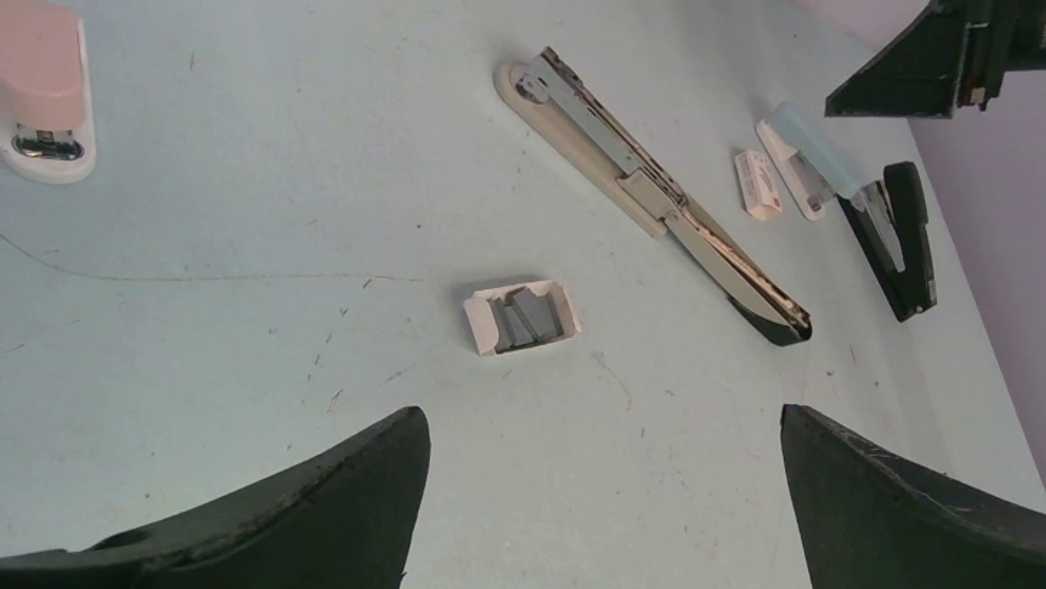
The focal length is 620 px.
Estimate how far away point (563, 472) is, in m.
0.330
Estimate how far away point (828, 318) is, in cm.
54.0
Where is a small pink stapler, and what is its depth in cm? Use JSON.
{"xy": [48, 139], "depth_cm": 22.7}
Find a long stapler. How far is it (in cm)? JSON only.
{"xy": [542, 89], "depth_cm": 39.2}
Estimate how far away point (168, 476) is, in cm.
22.7
